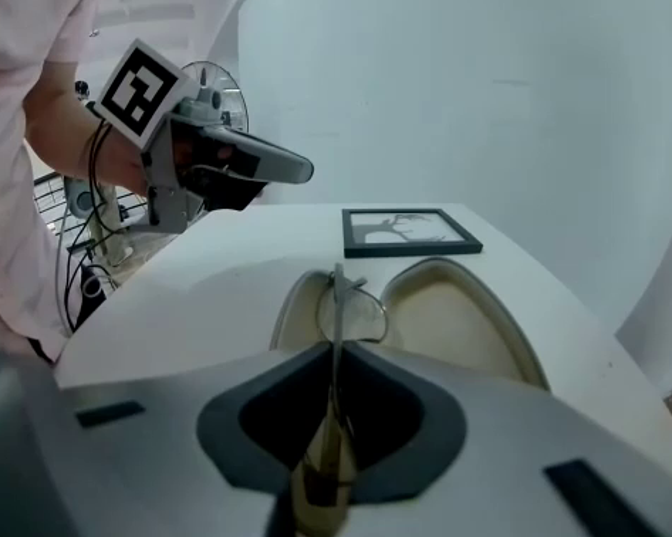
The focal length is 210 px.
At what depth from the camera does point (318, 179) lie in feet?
3.237

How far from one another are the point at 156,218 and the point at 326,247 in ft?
0.711

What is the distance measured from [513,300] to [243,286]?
31.0 cm

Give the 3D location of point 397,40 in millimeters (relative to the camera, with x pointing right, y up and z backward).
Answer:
(198, 695, -427)

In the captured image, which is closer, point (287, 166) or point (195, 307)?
point (287, 166)

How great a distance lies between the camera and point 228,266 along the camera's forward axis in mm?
276

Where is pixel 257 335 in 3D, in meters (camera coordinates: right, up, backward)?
(-0.070, -0.063, -0.188)

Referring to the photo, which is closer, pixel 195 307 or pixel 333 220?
pixel 195 307

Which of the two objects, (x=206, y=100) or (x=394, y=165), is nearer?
(x=206, y=100)

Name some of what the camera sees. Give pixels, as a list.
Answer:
- case (476,328)
- glasses (353,313)

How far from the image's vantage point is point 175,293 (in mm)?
229

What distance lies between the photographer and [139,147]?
0.385 ft

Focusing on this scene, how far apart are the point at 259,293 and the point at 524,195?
600 millimetres

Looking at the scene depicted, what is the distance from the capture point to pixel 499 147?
396 millimetres

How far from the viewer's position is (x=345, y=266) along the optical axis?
0.272 m

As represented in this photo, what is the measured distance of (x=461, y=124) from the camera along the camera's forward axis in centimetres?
44.1

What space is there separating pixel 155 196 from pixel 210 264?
13.4 cm

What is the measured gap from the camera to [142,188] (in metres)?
0.156
